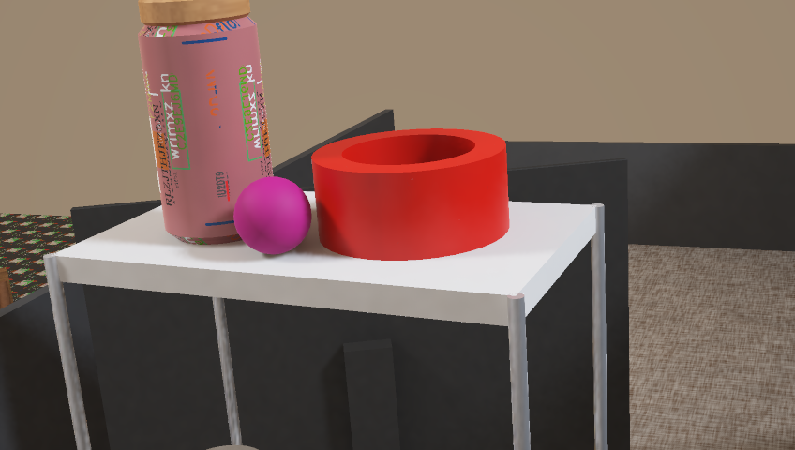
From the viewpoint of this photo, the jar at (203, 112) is 22.7 inches away.
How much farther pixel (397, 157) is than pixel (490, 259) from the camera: 3.4 inches.
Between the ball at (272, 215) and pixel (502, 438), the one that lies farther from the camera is pixel (502, 438).
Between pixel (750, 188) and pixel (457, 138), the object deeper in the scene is pixel (750, 188).
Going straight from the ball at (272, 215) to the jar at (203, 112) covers 2.9 inches.
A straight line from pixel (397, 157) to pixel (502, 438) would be 27.7 inches long.
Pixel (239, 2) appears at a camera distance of 22.8 inches.
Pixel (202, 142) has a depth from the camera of 22.9 inches.
